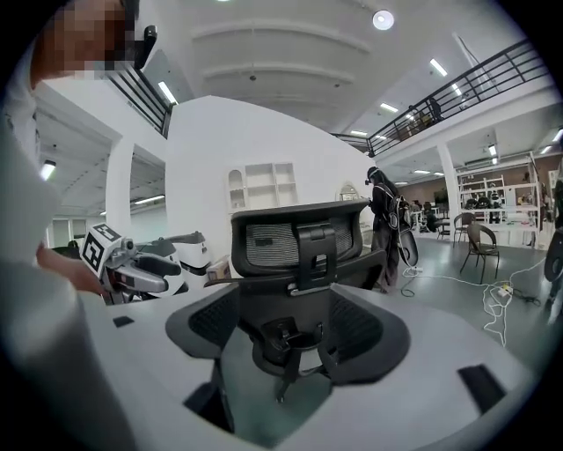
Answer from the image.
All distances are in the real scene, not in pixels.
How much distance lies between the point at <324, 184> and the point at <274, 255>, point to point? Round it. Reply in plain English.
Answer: The point at <324, 184> and the point at <274, 255> are 2.1 metres apart.
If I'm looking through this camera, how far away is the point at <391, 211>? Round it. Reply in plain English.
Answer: The distance between the lens and the point at <391, 211> is 1.2 metres.
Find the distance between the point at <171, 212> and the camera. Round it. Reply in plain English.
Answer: The point at <171, 212> has a depth from the camera of 1.8 metres.
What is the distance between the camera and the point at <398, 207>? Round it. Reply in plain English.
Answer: The photo places the point at <398, 207> at a depth of 1.2 metres.
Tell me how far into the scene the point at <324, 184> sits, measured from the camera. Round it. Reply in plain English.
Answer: From where the picture was taken, the point at <324, 184> is about 2.1 metres away.
